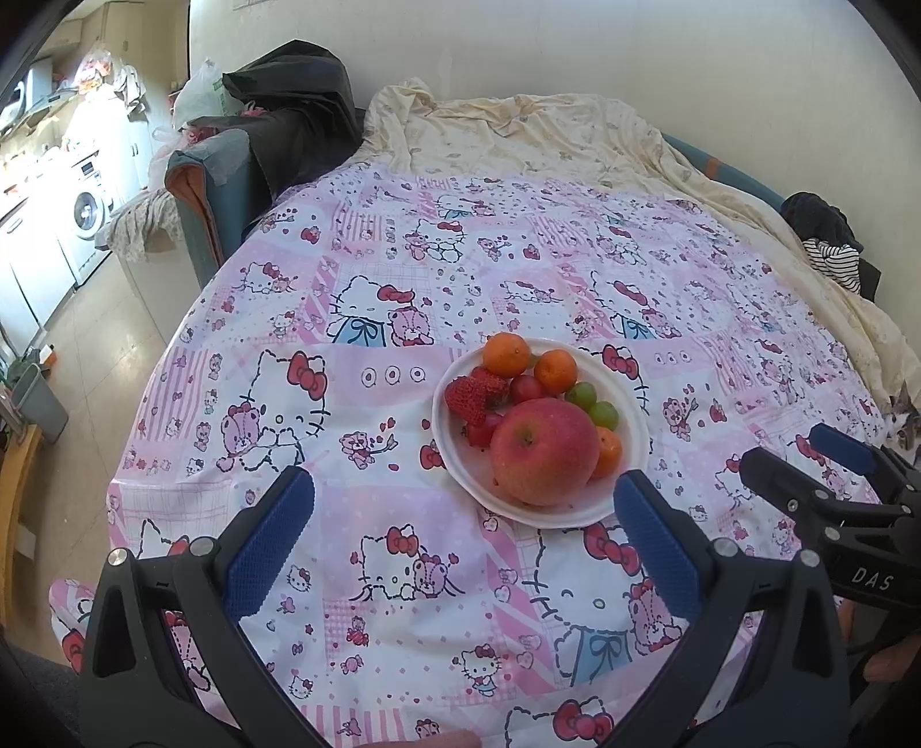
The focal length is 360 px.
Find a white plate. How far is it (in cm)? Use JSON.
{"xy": [631, 420], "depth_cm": 31.2}
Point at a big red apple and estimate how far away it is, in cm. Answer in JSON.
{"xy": [544, 452], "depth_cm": 22.5}
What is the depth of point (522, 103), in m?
1.130
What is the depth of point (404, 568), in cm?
20.5
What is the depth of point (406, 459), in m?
0.277
